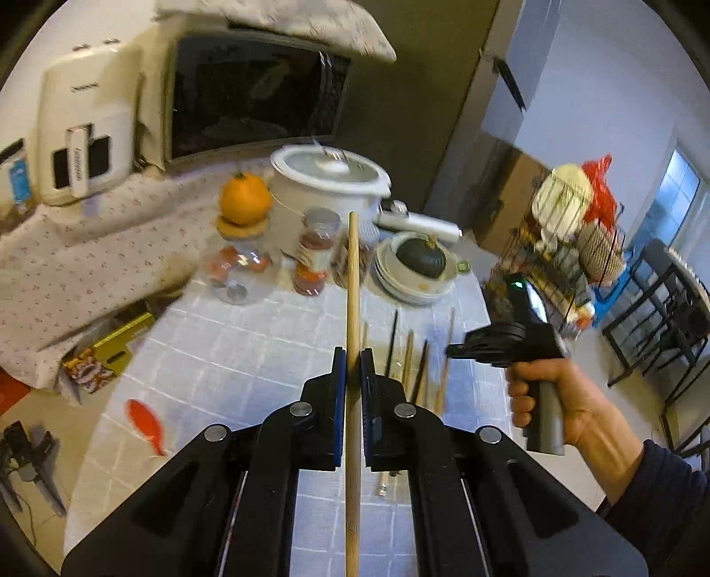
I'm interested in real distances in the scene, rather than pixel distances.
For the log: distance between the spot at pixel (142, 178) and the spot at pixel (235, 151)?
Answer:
Straight-line distance, the spot at pixel (142, 178) to the spot at pixel (235, 151): 8.2 inches.
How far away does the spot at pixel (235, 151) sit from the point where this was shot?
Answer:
The distance between the lens and the spot at pixel (235, 151) is 18.8 inches.
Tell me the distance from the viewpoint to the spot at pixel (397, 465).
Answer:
From where the picture was taken, the spot at pixel (397, 465) is about 2.6 inches away.
